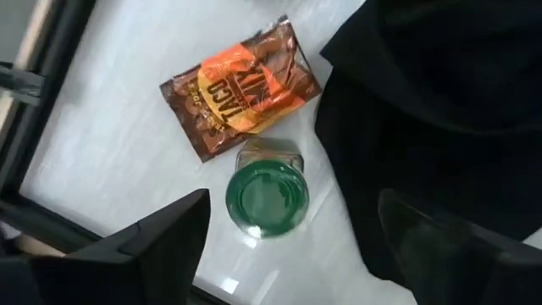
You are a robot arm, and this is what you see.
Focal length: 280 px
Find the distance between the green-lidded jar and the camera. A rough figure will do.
Approximately 6in
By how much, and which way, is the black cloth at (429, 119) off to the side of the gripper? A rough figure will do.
3in right
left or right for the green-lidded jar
Left
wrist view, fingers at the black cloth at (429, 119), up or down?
Up
